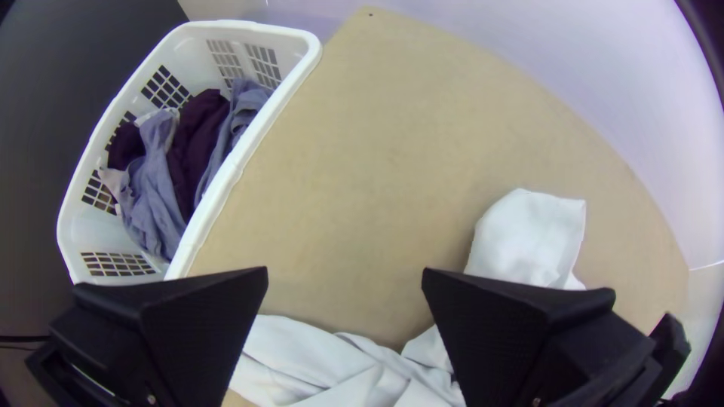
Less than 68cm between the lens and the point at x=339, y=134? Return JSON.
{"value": true}
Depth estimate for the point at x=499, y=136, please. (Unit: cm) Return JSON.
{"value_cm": 28.1}
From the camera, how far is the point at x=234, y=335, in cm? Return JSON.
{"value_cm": 7.7}
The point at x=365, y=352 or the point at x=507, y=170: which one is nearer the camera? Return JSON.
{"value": "point at x=365, y=352"}
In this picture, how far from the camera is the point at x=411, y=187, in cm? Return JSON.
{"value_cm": 27.1}
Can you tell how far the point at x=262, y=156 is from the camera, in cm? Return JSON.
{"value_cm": 28.8}
